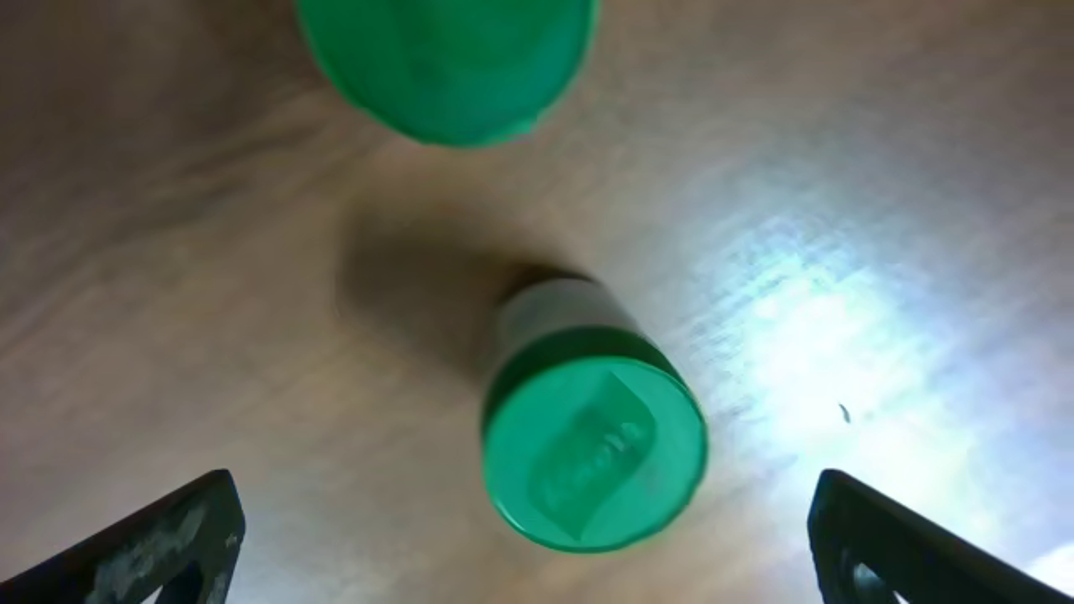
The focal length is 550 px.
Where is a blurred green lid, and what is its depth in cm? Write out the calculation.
Position in the image: (445, 52)
Edges: (326, 73), (574, 73)
Span in pixels = 574 - 326 = 248 px
Actual span ≈ 5.6 cm
Distance = focal length · actual span / span in pixels = 550 · 5.6 / 248 = 12.4 cm
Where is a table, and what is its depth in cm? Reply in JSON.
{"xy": [839, 319], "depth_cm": 24.0}
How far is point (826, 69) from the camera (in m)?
0.208
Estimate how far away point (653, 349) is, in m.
0.162
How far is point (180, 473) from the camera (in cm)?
23.9
